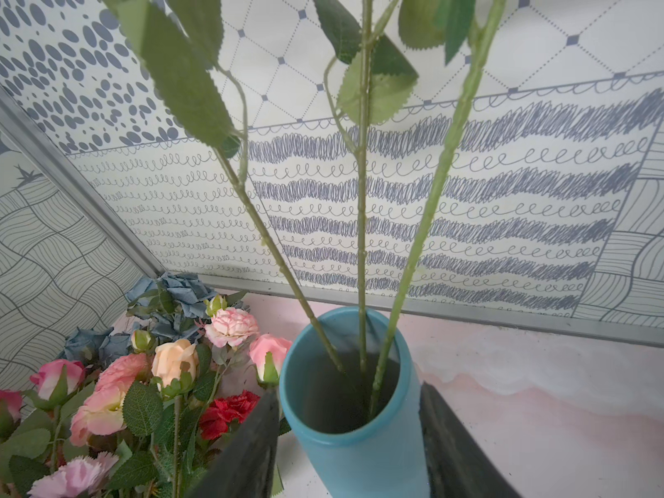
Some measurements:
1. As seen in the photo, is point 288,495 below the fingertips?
yes
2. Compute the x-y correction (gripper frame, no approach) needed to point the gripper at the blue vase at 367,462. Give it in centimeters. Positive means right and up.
1.0, -6.1
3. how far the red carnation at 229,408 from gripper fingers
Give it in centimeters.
26.8
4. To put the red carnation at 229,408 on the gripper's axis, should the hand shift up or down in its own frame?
down
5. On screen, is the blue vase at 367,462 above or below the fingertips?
below
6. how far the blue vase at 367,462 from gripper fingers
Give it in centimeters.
6.3
